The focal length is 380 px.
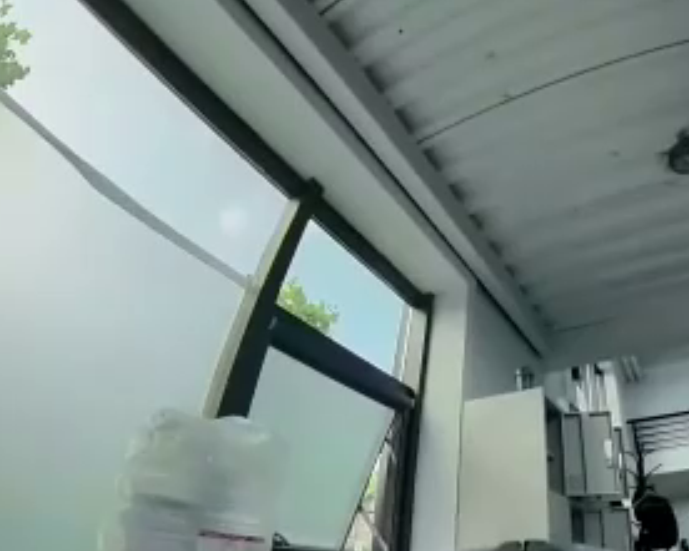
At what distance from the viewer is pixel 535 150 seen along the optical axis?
1.639 m

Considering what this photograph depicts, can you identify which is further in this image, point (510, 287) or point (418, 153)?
point (510, 287)

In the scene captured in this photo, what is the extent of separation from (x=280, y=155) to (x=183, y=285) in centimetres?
72.1

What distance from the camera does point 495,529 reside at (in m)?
1.144

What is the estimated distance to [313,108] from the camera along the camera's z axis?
153.6 cm

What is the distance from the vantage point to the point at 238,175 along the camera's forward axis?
64.65 inches

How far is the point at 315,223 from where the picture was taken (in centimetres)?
190.1

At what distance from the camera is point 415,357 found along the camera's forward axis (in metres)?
1.965

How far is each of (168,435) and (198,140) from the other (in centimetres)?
127.7

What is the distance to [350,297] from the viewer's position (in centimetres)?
192.5

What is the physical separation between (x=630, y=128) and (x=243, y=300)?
5.801 feet

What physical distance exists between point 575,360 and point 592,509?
4.449ft

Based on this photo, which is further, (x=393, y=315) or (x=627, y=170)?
(x=393, y=315)

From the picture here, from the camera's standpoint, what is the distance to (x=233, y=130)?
163.9cm

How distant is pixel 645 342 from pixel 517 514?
1789 millimetres

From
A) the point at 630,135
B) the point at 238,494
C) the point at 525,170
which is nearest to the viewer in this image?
the point at 238,494

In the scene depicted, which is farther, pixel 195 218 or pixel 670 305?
pixel 670 305

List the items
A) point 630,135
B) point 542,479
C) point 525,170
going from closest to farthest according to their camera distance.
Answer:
point 542,479 < point 630,135 < point 525,170

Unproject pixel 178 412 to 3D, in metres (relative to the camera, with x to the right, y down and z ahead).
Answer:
(-0.259, 0.191, 0.575)

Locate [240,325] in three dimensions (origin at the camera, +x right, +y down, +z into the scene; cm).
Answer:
(-35.3, 16.0, 136.1)

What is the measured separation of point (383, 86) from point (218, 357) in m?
1.272

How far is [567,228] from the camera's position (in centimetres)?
189.0

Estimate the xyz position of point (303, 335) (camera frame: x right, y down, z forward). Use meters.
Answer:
(-0.162, 0.225, 1.521)
